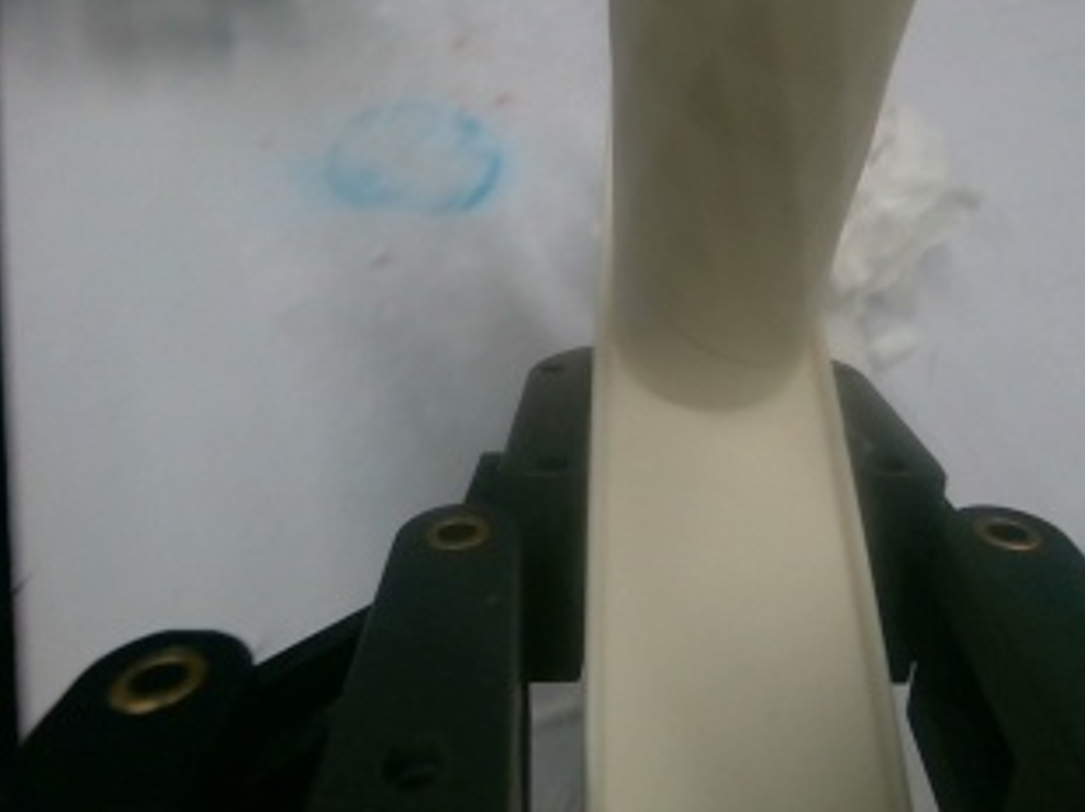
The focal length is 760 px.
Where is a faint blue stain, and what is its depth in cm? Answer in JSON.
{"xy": [414, 155], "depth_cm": 22.2}
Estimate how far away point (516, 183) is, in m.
0.22
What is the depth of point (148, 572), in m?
0.16
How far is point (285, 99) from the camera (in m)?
0.23
